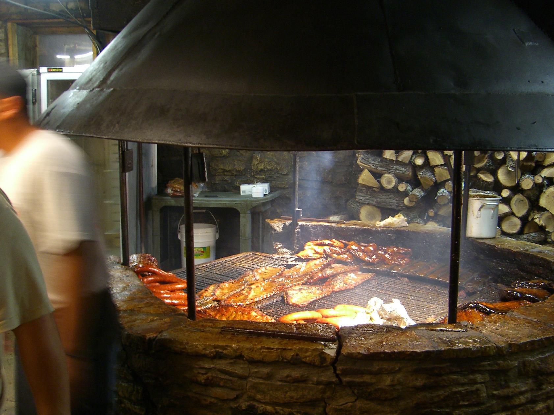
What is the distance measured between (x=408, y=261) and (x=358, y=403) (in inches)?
106

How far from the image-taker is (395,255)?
4833mm

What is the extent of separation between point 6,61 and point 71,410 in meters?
1.73

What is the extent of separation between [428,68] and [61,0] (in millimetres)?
7158

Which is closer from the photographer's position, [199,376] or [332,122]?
[332,122]

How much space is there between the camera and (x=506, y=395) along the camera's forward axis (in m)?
2.30

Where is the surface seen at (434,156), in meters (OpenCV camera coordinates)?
(2.05, -0.66, 6.45)

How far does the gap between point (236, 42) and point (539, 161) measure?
5.46 m

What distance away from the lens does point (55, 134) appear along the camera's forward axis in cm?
245

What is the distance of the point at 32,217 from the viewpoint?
92.2 inches

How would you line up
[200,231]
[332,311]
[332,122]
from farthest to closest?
[200,231], [332,311], [332,122]

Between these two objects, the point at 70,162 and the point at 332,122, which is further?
the point at 70,162

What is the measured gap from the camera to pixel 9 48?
7835mm

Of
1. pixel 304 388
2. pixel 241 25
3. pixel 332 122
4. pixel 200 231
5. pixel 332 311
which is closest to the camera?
pixel 332 122

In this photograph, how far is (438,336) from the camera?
2.33m

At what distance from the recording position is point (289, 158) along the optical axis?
7868 mm

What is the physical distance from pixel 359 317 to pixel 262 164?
4.87 meters

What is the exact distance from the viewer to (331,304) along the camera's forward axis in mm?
3862

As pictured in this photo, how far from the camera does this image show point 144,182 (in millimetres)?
6943

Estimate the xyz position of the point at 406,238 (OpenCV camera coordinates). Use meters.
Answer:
(1.32, 0.32, 5.04)

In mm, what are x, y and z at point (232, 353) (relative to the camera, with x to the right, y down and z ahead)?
(-204, 667, 2297)

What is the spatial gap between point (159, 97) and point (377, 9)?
846 mm

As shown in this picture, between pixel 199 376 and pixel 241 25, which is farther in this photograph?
pixel 199 376
